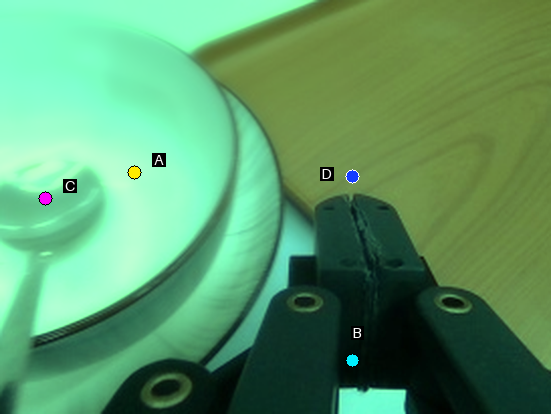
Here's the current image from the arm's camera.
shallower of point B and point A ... Point B
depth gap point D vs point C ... 5.3 centimetres
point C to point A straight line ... 3.1 centimetres
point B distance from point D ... 14.0 centimetres
